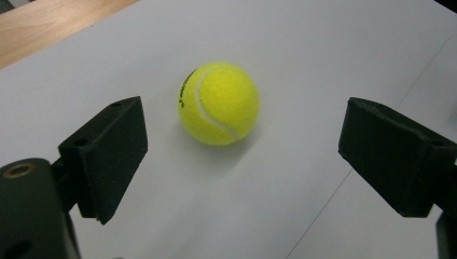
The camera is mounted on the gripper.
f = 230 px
[request] How wide is the yellow-green tennis ball at <218, 101> from the gripper's point of view? Roughly is fine. Spell it out.
[reply] sixty-one millimetres
[request] The yellow-green tennis ball at <218, 101> — depth? Roughly is fine. Spell it out.
[reply] one hundred sixty-three millimetres
